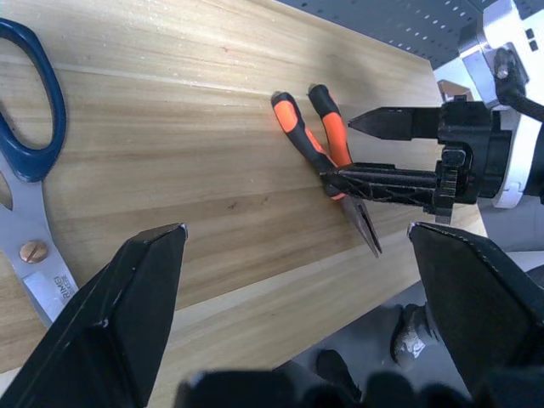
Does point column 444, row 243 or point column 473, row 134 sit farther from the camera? point column 473, row 134
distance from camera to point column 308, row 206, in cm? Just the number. 26.0
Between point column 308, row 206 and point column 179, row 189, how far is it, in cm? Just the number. 10.3
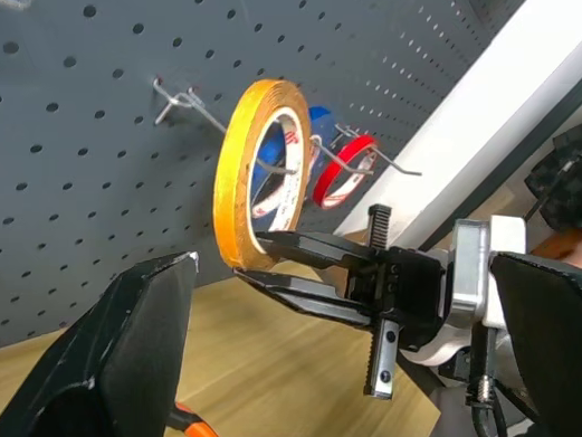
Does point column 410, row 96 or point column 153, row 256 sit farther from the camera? point column 410, row 96
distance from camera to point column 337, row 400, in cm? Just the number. 45.8
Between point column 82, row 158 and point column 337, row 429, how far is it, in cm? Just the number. 34.5
